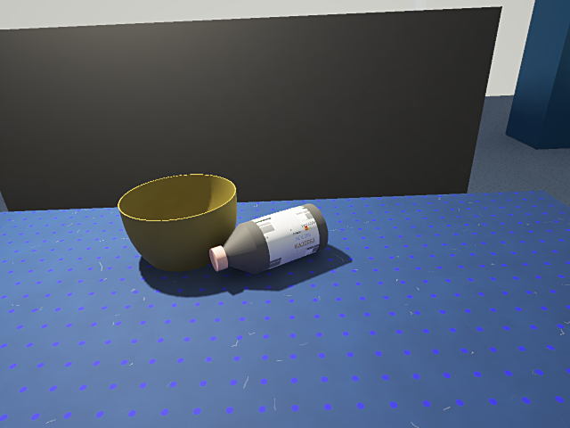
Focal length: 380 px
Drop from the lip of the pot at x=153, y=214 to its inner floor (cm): 8.7
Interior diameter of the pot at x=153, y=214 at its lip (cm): 15.9
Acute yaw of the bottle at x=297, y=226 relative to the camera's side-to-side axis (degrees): 31
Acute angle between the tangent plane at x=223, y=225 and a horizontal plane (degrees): 85
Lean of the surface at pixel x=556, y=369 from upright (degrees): 90
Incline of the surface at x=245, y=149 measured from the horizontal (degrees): 90
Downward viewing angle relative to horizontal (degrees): 26
